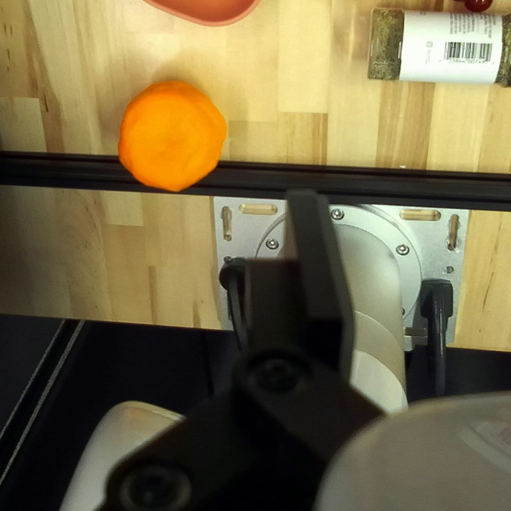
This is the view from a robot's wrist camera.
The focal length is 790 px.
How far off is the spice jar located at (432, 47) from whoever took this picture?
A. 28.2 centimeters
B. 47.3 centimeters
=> B. 47.3 centimeters
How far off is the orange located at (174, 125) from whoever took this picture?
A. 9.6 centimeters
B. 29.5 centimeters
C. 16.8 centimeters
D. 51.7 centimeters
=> D. 51.7 centimeters
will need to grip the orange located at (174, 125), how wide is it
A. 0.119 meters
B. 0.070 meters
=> B. 0.070 meters
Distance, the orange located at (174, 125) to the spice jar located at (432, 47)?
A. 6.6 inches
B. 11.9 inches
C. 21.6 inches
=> A. 6.6 inches
